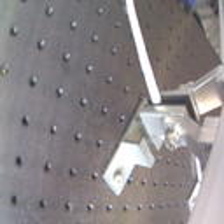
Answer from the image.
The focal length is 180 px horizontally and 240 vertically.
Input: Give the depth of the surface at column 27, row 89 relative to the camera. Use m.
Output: Roughly 0.138 m
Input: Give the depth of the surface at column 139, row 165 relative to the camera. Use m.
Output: Roughly 0.217 m
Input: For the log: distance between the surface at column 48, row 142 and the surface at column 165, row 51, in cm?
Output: Roughly 18.9 cm
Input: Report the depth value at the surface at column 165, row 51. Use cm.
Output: Roughly 25.3 cm
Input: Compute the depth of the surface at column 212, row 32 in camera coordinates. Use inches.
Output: Roughly 46.5 in
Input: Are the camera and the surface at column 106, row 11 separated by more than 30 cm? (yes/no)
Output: No
